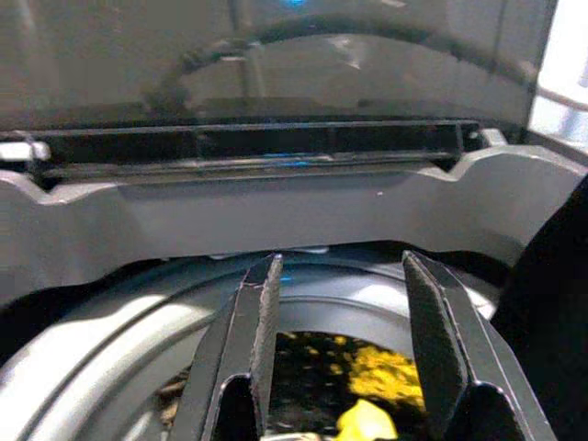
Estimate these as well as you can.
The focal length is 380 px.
Between the drum at (111, 367) and the spot at (352, 311), how far is it? Roughly is fine. 23 centimeters
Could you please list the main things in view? In view are two dark gripper fingers, a round grey rim, a grey frame, a dark glossy panel, yellow and dark items inside the opening, and a black shape at the right edge.
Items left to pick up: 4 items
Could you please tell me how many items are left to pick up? There are 4 items left to pick up.
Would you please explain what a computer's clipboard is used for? A clipboard temporarily holds copied or cut content so that it can be pasted somewhere else.
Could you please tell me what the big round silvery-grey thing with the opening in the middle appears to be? It appears to be the rim of a drum, like the one in a top-loading washing machine.
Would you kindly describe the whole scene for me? The camera looks past two dark gripper fingers into what appears to be an open top-loading washing machine. A grey frame and a dark, shiny, see-through panel are behind the round opening. Inside the opening there are some bright yellow items among darker ones.
What is the true 3D distance from the spot at (119, 385) to the spot at (507, 348)? Roughly is fine. 31 centimeters
